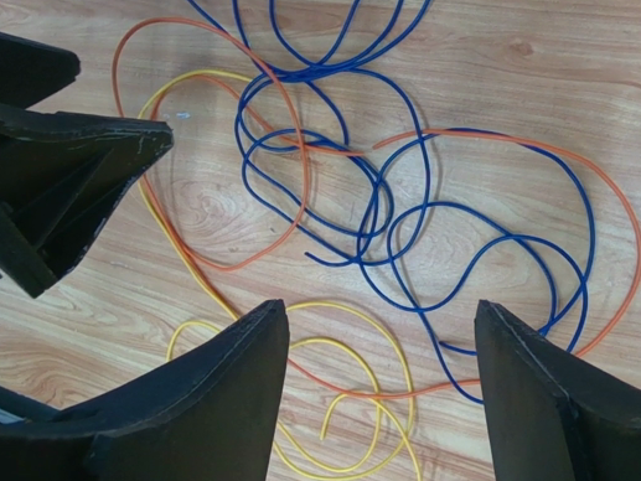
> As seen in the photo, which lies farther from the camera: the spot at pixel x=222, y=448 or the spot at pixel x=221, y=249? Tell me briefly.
That's the spot at pixel x=221, y=249.
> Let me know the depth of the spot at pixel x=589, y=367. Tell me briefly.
That's 8.9 cm.
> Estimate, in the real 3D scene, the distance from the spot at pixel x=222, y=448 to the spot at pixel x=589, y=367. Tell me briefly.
Estimated: 6.5 cm.
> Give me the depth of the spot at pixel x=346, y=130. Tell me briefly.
25.5 cm from the camera.
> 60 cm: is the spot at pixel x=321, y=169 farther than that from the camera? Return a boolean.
false
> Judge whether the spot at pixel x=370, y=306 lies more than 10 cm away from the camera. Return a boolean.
true
